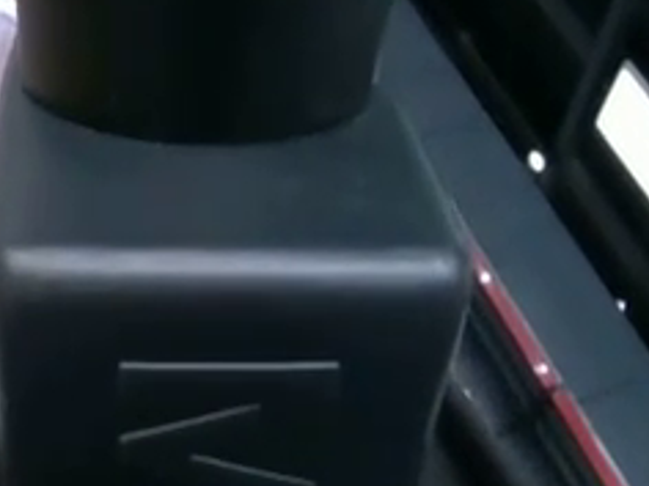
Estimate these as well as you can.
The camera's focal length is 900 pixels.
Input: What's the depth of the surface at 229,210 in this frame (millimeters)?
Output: 64 millimeters
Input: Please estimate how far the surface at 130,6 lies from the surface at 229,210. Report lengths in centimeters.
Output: 1.6 centimeters
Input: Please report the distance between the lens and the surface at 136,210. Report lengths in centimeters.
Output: 6.2 centimeters
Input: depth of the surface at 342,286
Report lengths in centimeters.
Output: 6.2 centimeters
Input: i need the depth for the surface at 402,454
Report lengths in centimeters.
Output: 7.1 centimeters
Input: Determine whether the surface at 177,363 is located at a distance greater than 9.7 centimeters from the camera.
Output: Nope
